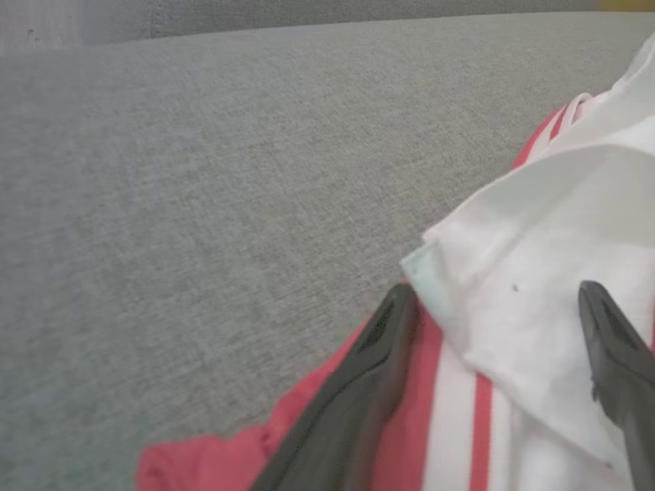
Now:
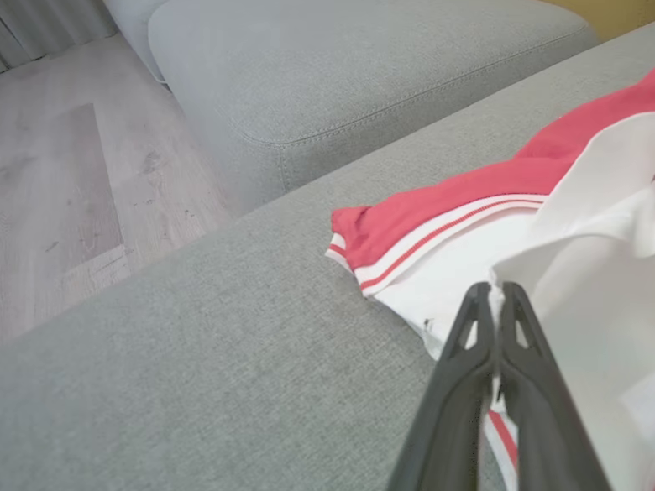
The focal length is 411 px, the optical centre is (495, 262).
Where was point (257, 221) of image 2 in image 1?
[53, 66]
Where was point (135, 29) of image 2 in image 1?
out of view
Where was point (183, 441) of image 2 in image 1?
out of view
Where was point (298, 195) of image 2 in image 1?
[142, 48]
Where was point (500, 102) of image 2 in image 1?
[482, 26]
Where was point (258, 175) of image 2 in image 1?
[115, 6]
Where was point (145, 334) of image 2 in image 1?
out of view
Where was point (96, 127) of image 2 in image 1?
out of view
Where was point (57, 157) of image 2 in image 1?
out of view
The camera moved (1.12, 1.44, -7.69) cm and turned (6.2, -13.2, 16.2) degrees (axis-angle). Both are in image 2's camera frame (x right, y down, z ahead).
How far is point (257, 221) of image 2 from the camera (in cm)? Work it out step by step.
Match in image 1: (53, 66)
Lens distortion: too large to triangulate
Estimated depth ~ 26.9 cm
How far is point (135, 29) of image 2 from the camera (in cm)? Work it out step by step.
Match in image 1: out of view, so can't triangulate
Estimated depth ~ 121.1 cm
